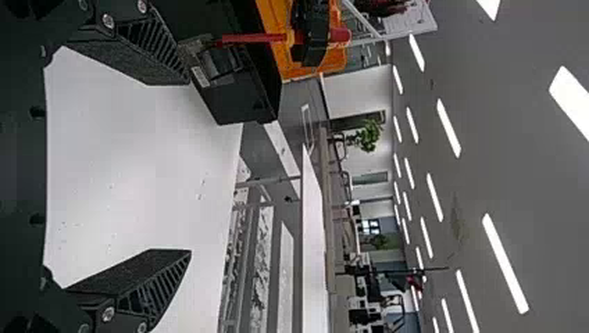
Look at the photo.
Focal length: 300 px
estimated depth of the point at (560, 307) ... 2.85 m.
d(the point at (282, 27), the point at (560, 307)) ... 3.70 m.
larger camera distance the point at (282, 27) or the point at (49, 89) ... The point at (282, 27).
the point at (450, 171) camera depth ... 5.84 m.
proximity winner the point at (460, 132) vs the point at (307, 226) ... The point at (307, 226).
